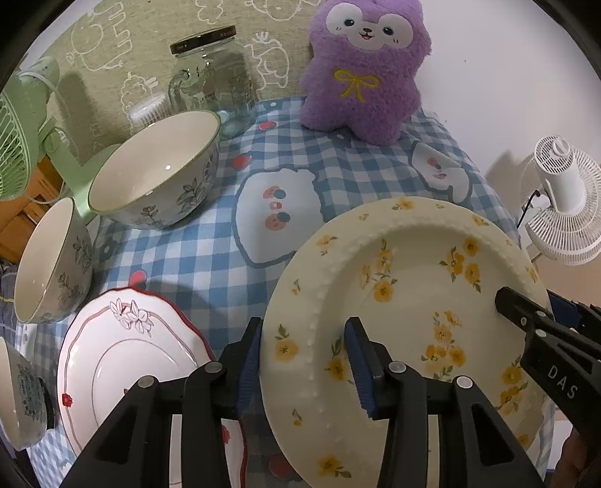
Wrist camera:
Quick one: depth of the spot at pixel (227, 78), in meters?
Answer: 0.195 m
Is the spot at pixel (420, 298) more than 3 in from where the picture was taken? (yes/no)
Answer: yes
